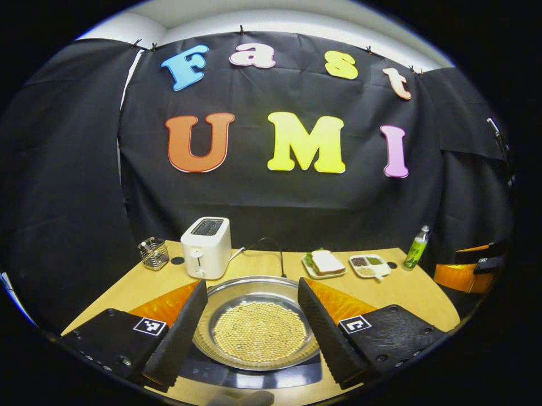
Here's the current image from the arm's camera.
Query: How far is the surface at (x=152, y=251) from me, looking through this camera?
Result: 46.0 centimetres
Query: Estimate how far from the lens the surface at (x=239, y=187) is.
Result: 73.9 centimetres
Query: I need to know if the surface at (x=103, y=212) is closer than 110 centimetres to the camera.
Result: Yes
